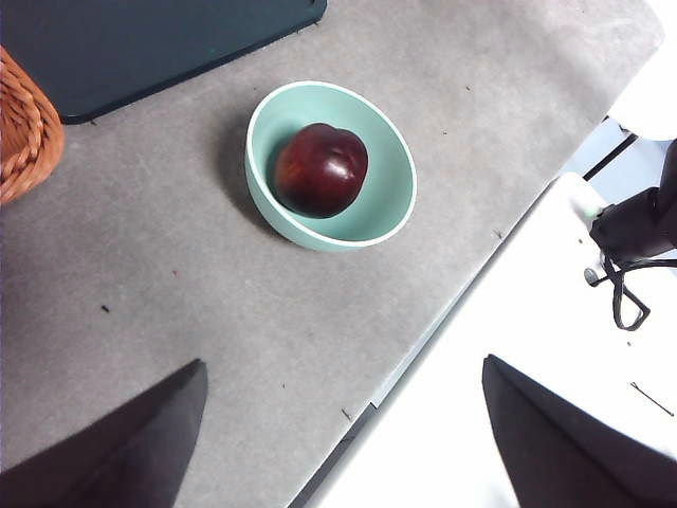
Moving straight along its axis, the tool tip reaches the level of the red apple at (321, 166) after 19.8 cm.
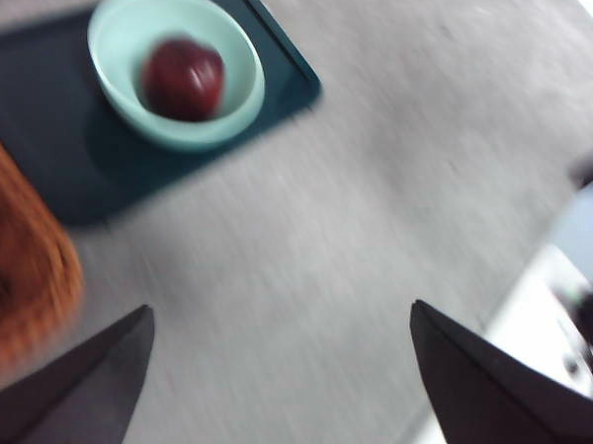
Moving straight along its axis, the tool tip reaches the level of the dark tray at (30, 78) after 23.9 cm.
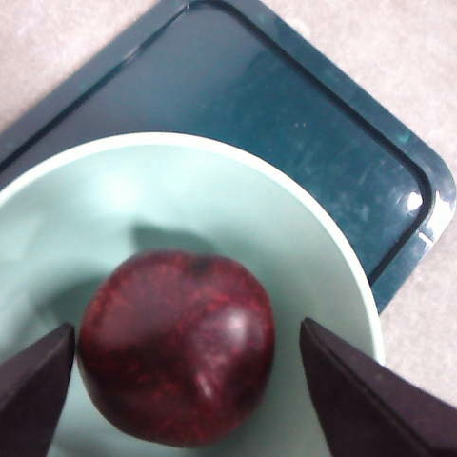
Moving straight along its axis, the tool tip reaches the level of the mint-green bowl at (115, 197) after 3.7 cm.
